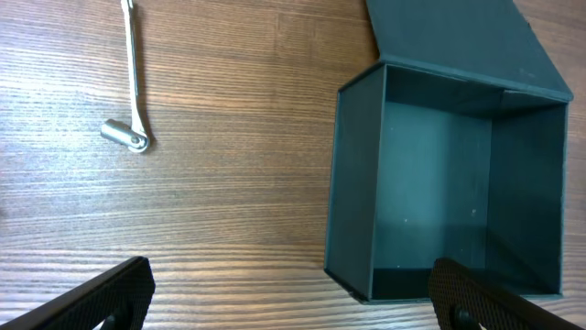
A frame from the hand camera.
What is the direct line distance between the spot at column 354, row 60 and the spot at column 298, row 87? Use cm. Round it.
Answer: approx. 7 cm
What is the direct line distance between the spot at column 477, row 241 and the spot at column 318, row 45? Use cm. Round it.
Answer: approx. 28 cm
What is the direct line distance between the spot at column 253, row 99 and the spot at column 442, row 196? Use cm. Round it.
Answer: approx. 23 cm
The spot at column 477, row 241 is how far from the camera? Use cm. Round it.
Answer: approx. 34 cm
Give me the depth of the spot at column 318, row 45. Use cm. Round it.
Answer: approx. 29 cm
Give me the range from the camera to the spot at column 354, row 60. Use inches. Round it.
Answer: approx. 12 in
